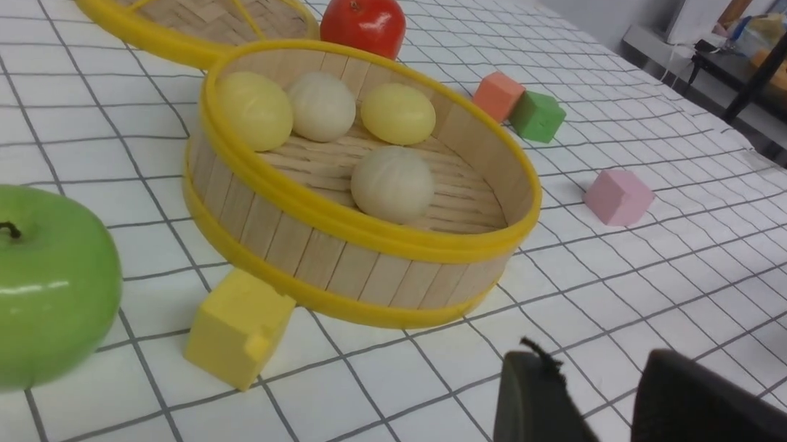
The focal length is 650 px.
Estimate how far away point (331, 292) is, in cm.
34.5
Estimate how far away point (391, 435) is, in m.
0.308
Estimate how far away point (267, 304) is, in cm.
29.9
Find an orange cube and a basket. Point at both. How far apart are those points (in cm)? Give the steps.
Orange cube: at (498, 93), depth ≈ 61.9 cm
Basket: at (379, 273), depth ≈ 33.3 cm
Gap across the image ≈ 20.1 cm
Depth gap = 61.9 - 33.3 = 28.6 cm
Distance = √(gap across the image² + depth gap²) = √(20.1² + 28.6²) = 35.0 cm
